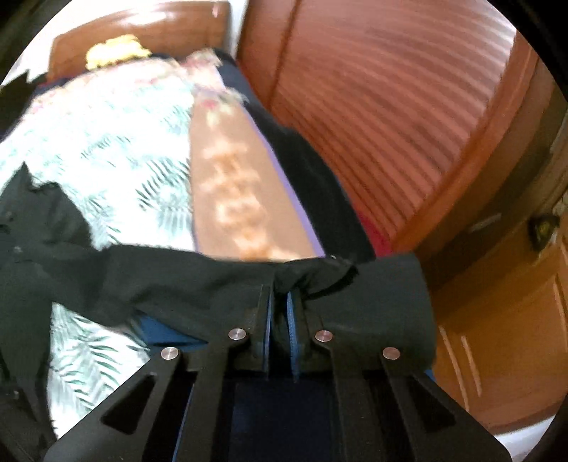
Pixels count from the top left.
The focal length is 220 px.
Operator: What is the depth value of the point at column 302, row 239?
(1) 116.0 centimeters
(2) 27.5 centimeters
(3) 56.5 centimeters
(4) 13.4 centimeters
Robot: (2) 27.5 centimeters
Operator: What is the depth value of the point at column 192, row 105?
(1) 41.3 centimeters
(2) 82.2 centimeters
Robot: (1) 41.3 centimeters
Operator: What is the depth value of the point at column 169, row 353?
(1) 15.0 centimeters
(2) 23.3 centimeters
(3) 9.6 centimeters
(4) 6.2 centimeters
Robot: (4) 6.2 centimeters
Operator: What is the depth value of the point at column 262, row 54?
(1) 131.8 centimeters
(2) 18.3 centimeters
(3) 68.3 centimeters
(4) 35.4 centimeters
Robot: (3) 68.3 centimeters
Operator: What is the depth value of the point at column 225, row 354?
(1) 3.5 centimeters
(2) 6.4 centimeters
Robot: (2) 6.4 centimeters
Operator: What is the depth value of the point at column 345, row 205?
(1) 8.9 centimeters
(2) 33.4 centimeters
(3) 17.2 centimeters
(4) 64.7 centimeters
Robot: (2) 33.4 centimeters
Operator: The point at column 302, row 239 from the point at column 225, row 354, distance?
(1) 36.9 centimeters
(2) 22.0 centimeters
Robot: (2) 22.0 centimeters
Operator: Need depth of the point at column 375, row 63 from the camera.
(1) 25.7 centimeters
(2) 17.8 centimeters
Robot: (1) 25.7 centimeters
